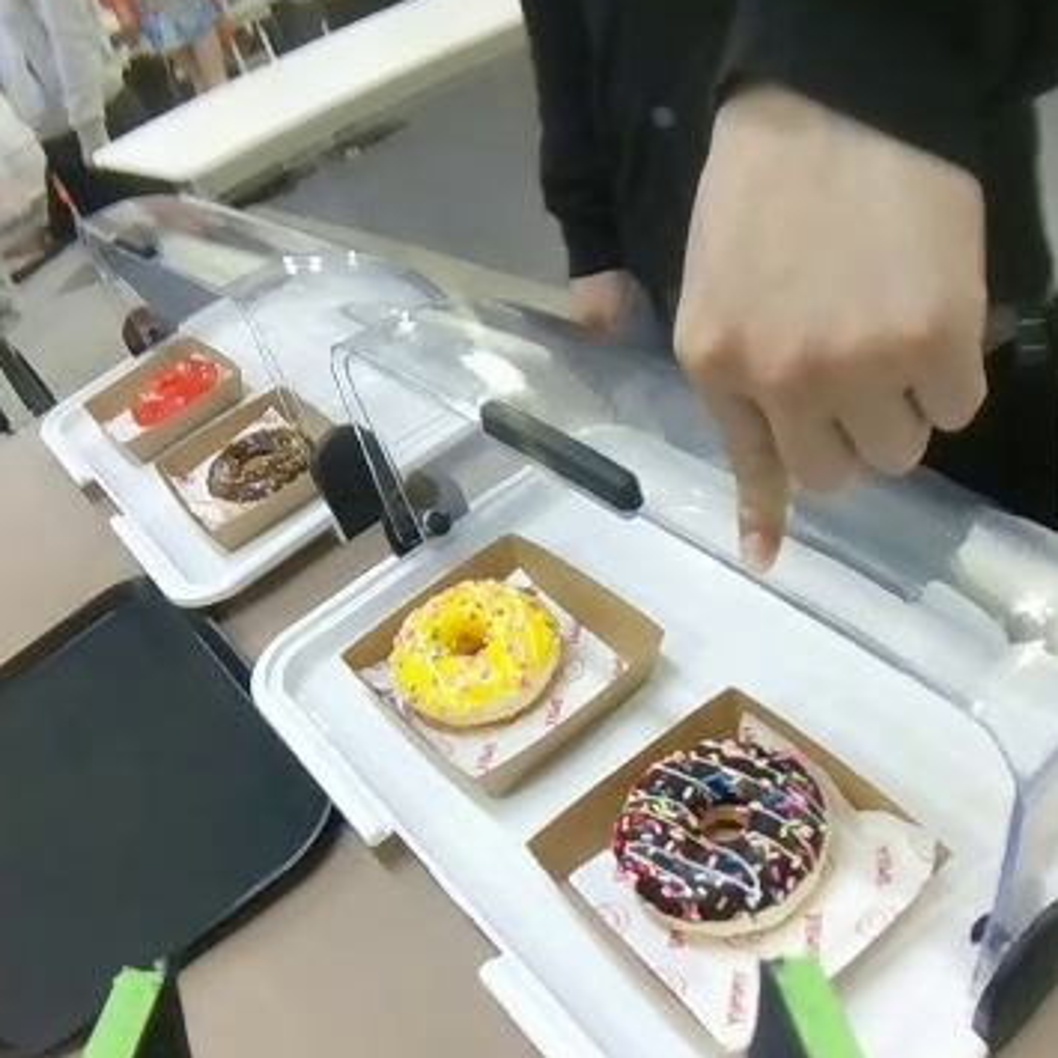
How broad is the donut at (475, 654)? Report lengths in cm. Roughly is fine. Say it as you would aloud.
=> nine centimetres
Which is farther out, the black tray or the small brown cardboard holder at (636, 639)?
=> the black tray
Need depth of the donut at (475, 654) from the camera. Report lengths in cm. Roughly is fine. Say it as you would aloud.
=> fifty-eight centimetres
